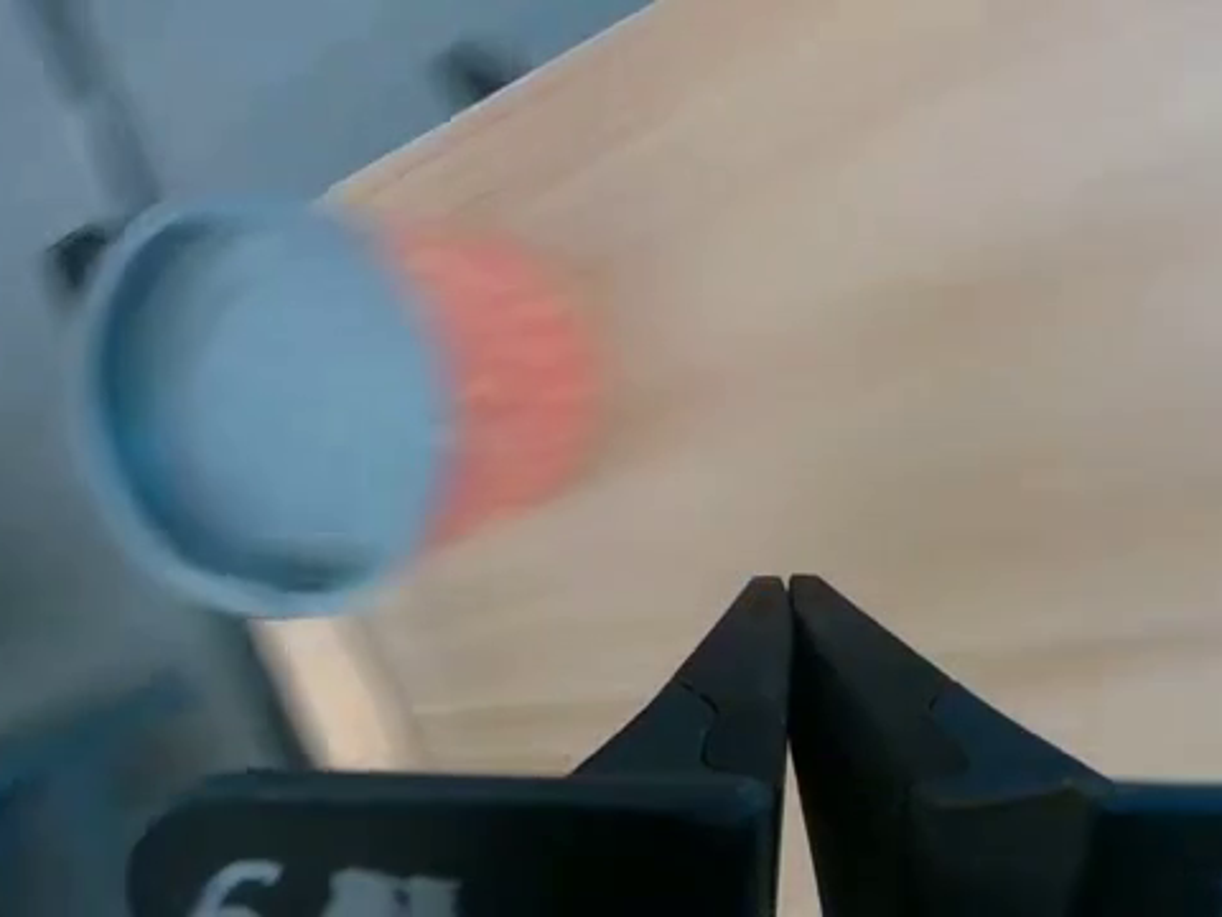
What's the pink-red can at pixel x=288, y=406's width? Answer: Approx. 2.3 inches
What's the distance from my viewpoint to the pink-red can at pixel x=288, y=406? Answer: Approx. 4.8 inches
